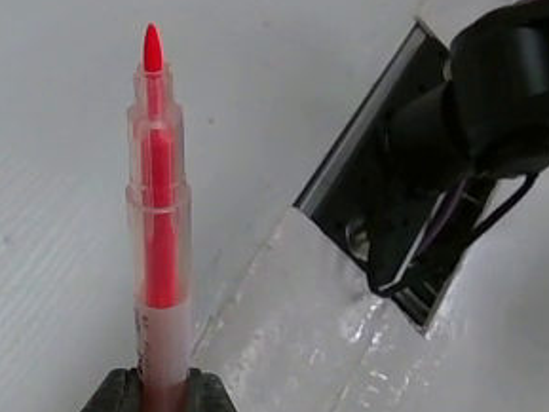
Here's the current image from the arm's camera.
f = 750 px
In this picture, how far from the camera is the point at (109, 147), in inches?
Somewhere near 16.4 inches.
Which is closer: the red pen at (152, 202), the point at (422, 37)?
That would be the red pen at (152, 202).
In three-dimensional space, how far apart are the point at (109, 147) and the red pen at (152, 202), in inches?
approx 12.6 inches
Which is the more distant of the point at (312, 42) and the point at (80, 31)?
The point at (312, 42), it's more distant.
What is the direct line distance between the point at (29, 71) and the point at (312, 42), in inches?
Around 8.0 inches, point to point.
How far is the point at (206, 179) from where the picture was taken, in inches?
Estimated at 17.5 inches.
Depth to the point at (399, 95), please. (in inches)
Estimated at 21.9 inches.
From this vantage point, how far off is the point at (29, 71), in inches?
It's 15.8 inches away.
